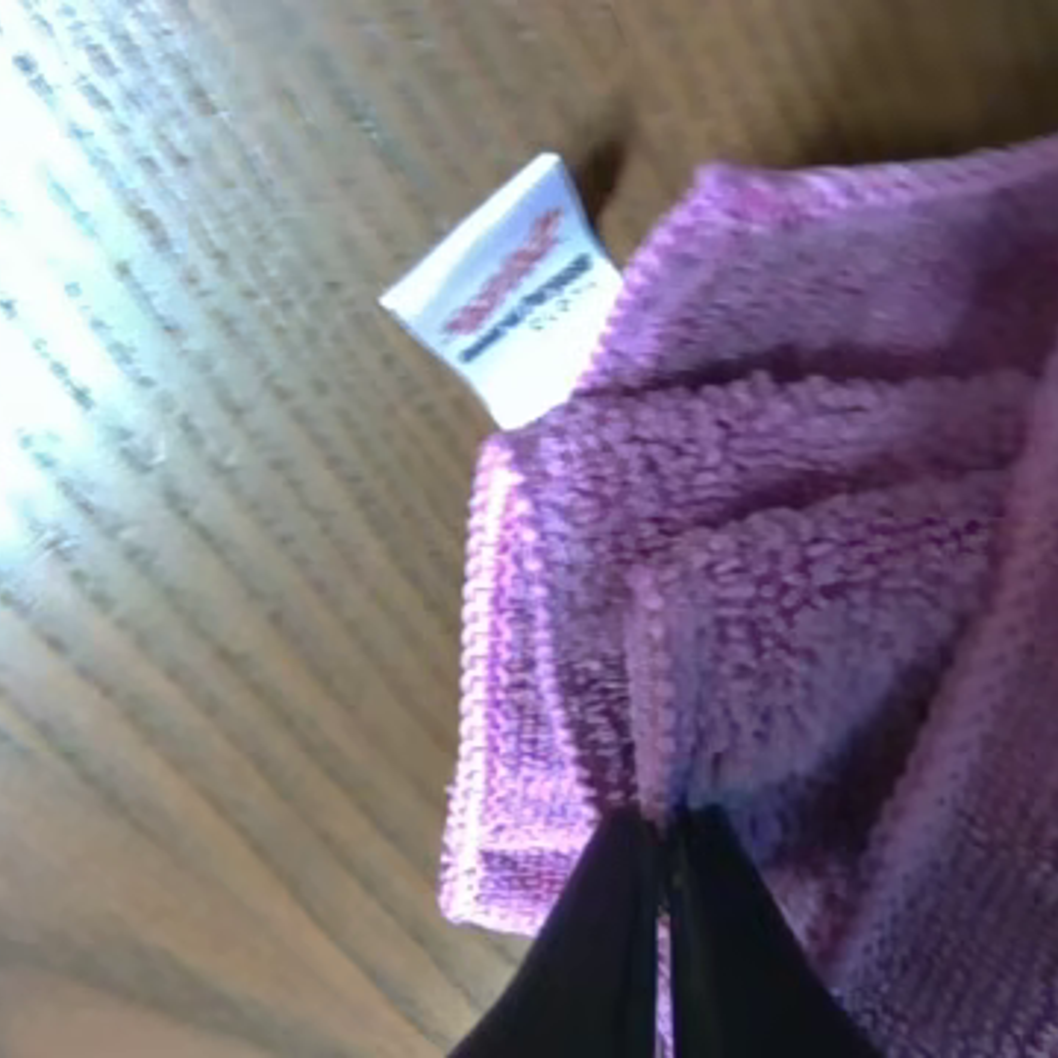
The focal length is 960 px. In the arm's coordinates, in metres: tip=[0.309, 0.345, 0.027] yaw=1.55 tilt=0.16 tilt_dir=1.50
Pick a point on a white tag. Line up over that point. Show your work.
White tag: pixel (504, 298)
Spot straight below the gripper: (606, 668)
Offset right in the image ≈ -0.011 m
Offset up in the image ≈ 0.051 m
Image right, in the arm's axes = (cos(yaw), sin(yaw)) = (cos(1.55), sin(1.55)) = (0.021, 1.000)
Image up, in the arm's axes = (-sin(yaw), cos(yaw)) = (-1.000, 0.021)
Move = offset right × image right + offset up × image up = -0.011 × (0.021, 1.000) + 0.051 × (-1.000, 0.021) = (-0.051, -0.010) m
Target = tip + move = (0.309, 0.345) + (-0.051, -0.010) = (0.258, 0.335) m
Length of the move = √((-0.051)² + (-0.010)²) = 0.052 m
Lined up already (within 0.02 m)? 0.052 ≥ 0.02, so no
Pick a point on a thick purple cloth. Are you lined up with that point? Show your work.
Thick purple cloth: pixel (1033, 542)
Spot straight below the gripper: (606, 668)
Offset right in the image ≈ 0.040 m
Offset up in the image ≈ 0.030 m
Image right, in the arm's axes = (cos(yaw), sin(yaw)) = (cos(1.55), sin(1.55)) = (0.021, 1.000)
Image up, in the arm's axes = (-sin(yaw), cos(yaw)) = (-1.000, 0.021)
Move = offset right × image right + offset up × image up = 0.040 × (0.021, 1.000) + 0.030 × (-1.000, 0.021) = (-0.029, 0.041) m
Target = tip + move = (0.309, 0.345) + (-0.029, 0.041) = (0.280, 0.386) m
Length of the move = √((-0.029)² + 0.041²) = 0.050 m
Lined up (within 0.02 m)? 0.050 ≥ 0.02, so no
